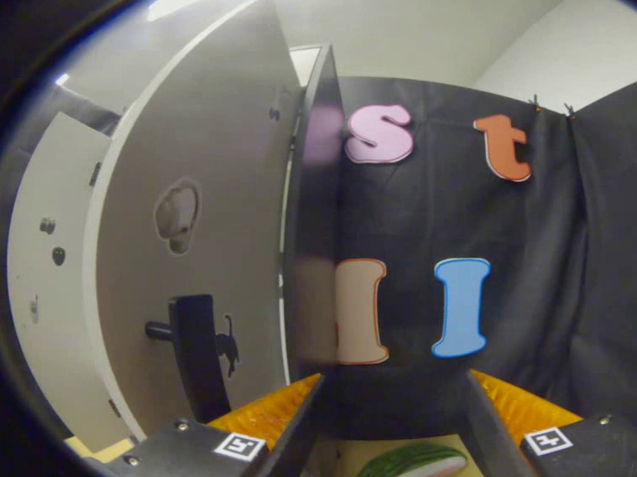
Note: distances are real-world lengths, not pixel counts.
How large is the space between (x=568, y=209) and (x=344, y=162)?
72.3cm

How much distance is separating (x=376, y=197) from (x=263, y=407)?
0.648 meters

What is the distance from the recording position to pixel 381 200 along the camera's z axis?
0.685 meters

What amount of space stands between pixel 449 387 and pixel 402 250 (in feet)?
1.585

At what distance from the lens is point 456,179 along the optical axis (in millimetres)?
662

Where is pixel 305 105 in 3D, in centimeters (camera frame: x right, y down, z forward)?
(-3.3, -22.9, 36.7)

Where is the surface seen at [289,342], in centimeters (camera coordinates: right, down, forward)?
(-4.2, 14.2, 31.0)

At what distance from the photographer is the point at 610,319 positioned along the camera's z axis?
1.264ft

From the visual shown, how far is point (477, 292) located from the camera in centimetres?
61.5

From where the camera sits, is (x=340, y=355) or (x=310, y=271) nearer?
(x=310, y=271)

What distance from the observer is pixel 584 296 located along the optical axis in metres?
0.512

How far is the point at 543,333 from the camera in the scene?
1.792ft

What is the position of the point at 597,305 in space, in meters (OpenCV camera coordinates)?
(0.817, 0.211, 0.449)

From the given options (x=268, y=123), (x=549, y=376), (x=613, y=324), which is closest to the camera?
(x=268, y=123)

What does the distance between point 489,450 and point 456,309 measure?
25.72 inches

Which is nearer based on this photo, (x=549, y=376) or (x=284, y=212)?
(x=284, y=212)

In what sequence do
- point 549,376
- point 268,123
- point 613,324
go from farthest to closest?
1. point 549,376
2. point 613,324
3. point 268,123

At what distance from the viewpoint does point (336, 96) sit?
0.559 meters

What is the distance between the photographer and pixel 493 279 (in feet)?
2.003

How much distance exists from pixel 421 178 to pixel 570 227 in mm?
520

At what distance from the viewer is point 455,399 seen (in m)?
0.582

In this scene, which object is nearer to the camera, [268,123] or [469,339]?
[268,123]

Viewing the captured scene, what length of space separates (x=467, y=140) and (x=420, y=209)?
310 mm
